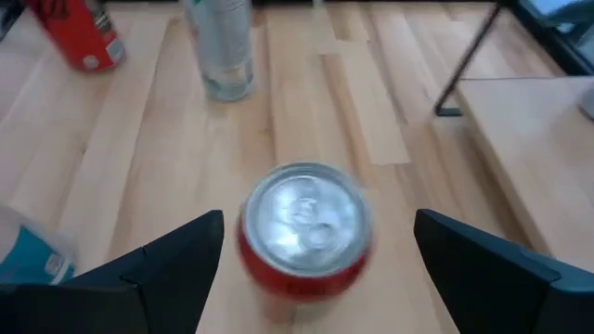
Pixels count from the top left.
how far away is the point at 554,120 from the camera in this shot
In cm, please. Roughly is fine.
28 centimetres.

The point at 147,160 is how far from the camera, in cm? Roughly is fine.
29 centimetres.

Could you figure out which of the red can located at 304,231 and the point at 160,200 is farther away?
The point at 160,200.

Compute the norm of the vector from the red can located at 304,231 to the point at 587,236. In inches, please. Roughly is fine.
9 inches.

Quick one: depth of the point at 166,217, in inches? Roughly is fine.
10 inches.

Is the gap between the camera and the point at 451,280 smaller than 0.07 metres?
No.

